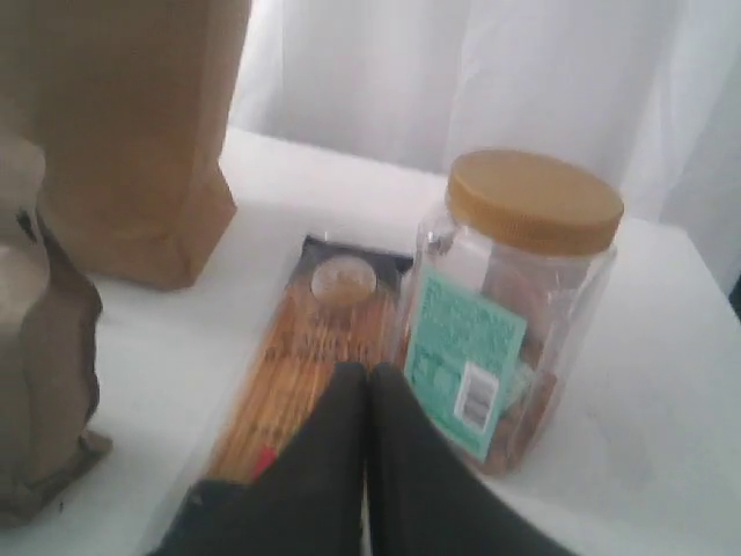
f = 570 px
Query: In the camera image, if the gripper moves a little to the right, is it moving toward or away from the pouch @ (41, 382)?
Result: away from
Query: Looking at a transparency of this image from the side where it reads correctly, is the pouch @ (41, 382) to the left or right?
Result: left
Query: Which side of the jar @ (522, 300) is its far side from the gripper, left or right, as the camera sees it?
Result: right
